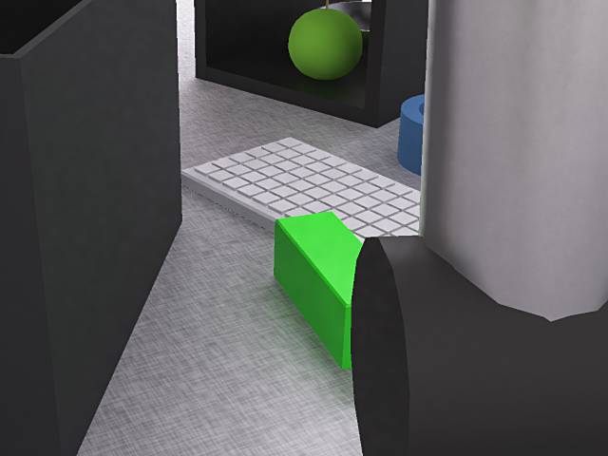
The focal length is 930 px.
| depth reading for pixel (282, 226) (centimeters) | 63 |
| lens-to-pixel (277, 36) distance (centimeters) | 114 |
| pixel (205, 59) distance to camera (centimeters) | 105 |
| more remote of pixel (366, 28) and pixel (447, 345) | pixel (366, 28) |
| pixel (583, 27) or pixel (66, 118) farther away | pixel (66, 118) |
